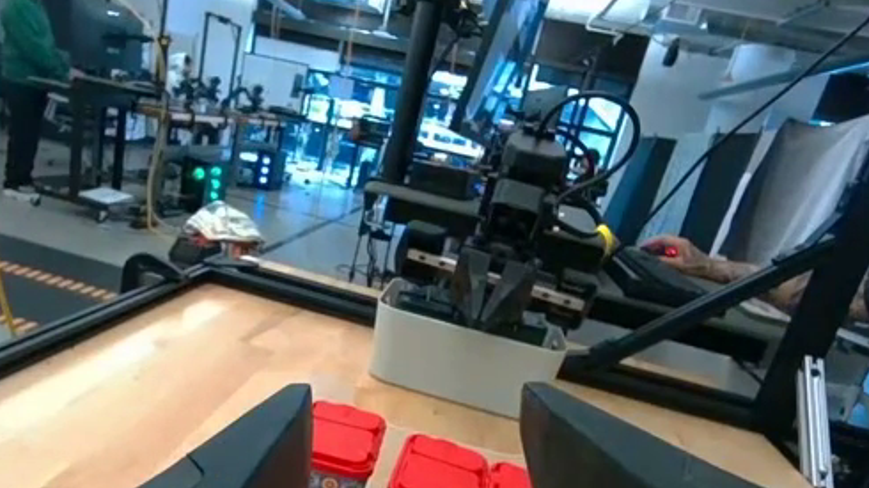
State the lateral offset of the red spice box seen at (437, 485) with respect to the gripper tips.
(a) 1 inch right
(b) 1 inch left

(a)

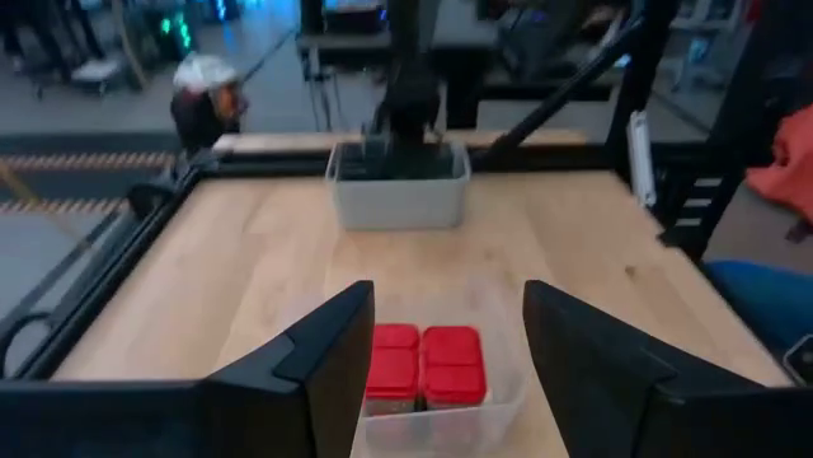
State the lateral offset of the red spice box seen at (390, 395) with respect to the gripper tips.
(a) 1 inch left
(b) 1 inch right

(a)

